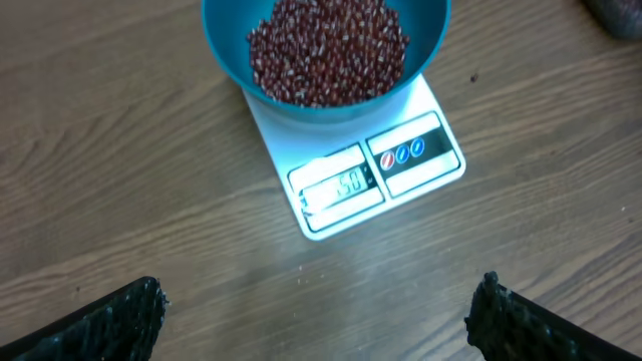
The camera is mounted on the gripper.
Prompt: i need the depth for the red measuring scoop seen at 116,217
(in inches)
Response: Red measuring scoop not visible

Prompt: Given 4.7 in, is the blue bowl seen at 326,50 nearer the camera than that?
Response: Nope

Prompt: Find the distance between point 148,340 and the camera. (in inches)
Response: ~3.5 in

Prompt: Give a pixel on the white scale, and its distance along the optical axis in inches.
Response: 376,174, 10.9 in

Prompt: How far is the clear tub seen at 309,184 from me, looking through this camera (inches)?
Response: Not found

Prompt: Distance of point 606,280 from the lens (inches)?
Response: ~10.7 in

